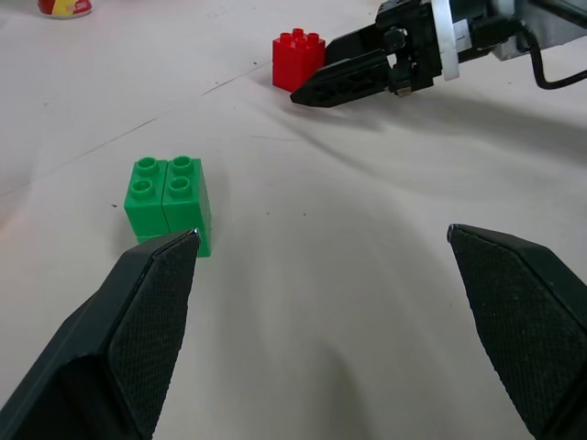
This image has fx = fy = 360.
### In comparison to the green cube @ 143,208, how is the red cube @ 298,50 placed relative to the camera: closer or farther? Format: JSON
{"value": "farther"}

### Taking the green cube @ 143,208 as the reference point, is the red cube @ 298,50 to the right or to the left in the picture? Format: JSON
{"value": "right"}

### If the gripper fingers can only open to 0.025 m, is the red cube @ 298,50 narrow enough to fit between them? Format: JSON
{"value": false}

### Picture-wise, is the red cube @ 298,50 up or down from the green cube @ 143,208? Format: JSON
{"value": "up"}

